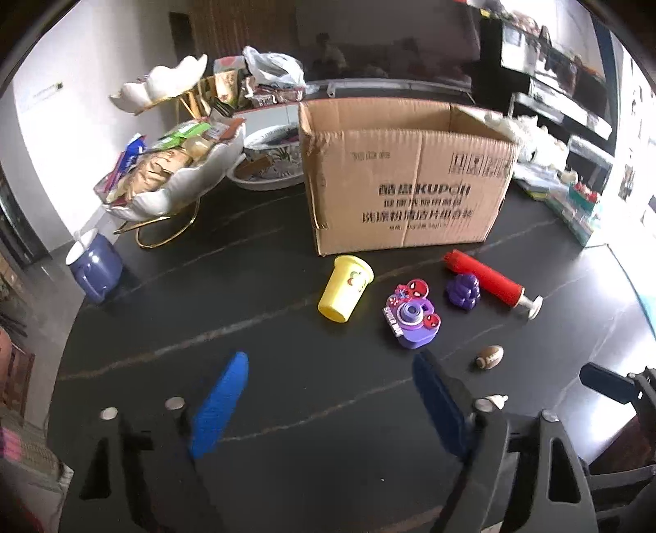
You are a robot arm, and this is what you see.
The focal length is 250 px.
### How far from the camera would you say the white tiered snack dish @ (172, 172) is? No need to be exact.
26 cm.

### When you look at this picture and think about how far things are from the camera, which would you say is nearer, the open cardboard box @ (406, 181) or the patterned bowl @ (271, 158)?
The open cardboard box.

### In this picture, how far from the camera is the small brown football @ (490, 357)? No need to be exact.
19 cm.

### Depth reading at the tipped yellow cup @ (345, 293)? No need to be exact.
23 cm.

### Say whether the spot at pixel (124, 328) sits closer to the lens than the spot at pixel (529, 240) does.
Yes.

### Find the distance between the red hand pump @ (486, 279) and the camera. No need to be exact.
24 cm.

